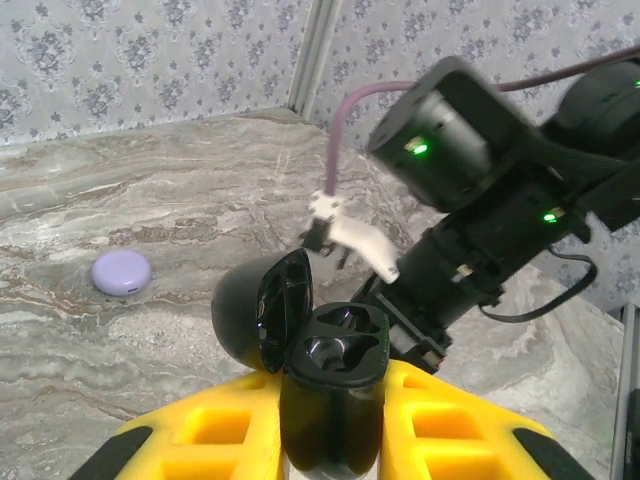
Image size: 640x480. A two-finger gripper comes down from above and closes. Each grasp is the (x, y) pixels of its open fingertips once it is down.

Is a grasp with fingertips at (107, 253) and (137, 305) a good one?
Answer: Yes

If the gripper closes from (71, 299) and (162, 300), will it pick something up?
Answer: No

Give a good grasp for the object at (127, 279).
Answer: [[78, 280], [161, 276]]

